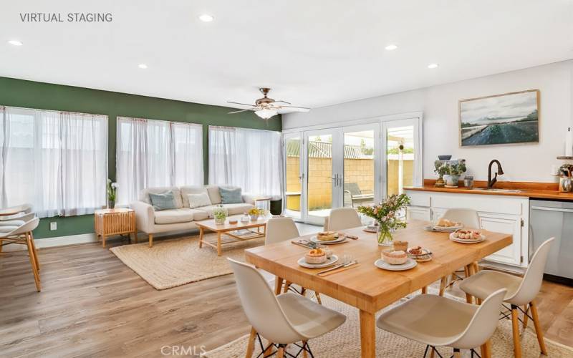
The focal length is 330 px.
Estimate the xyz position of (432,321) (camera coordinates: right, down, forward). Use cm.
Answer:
(76, 74, 174)

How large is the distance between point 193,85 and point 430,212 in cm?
406

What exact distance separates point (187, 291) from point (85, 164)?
3424mm

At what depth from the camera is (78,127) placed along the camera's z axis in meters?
5.43

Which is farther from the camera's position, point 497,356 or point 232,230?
point 232,230

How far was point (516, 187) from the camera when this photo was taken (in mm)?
4410

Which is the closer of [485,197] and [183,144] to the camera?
[485,197]

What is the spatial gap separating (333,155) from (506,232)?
3590mm

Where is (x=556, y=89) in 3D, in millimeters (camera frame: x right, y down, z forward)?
(3305, -1099, 4074)

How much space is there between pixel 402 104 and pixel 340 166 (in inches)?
67.9

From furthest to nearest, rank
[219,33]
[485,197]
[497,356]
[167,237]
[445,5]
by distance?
[167,237] > [485,197] > [219,33] > [445,5] > [497,356]

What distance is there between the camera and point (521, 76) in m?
4.35

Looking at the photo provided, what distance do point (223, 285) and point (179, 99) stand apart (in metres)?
4.24

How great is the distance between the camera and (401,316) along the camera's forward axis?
1.78m

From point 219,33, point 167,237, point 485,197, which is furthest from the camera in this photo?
point 167,237

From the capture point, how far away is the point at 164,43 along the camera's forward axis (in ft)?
11.5

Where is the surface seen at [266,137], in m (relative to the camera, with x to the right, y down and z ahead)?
(-0.48, -0.96, 7.80)

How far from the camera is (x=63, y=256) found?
4.66 m

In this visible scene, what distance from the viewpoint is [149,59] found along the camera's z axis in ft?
13.2

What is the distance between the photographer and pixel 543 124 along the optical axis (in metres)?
4.18

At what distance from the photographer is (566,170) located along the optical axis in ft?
12.9

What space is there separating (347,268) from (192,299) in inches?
77.5

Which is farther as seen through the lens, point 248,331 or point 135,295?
point 135,295
